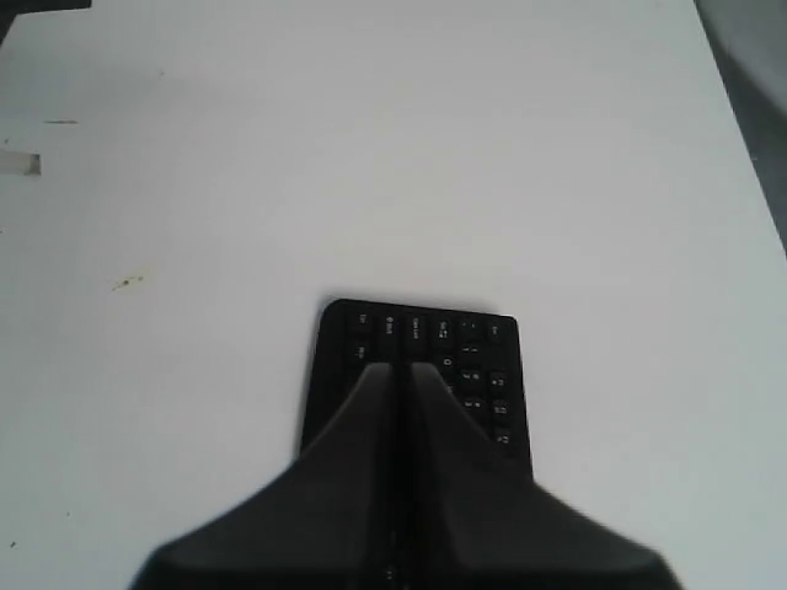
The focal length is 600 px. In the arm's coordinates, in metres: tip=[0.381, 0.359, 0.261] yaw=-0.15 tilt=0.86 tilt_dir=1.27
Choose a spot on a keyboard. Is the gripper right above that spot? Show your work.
Keyboard: at (474, 357)
Going straight down, the gripper lands at: (298, 541)
Error right in the image ≈ 0.108 m
Error up in the image ≈ 0.116 m
Image right, in the arm's axes = (cos(yaw), sin(yaw)) = (cos(-0.15), sin(-0.15)) = (0.989, -0.149)
Image up, in the arm's axes = (-sin(yaw), cos(yaw)) = (0.149, 0.989)
Move = error right × image right + error up × image up = 0.108 × (0.989, -0.149) + 0.116 × (0.149, 0.989) = (0.124, 0.099) m
Goal = tip + move = (0.381, 0.359) + (0.124, 0.099) = (0.505, 0.458) m
Length of the move = √(0.124² + 0.099²) = 0.159 m
Lined up (within 0.02 m)? 0.159 ≥ 0.02, so no
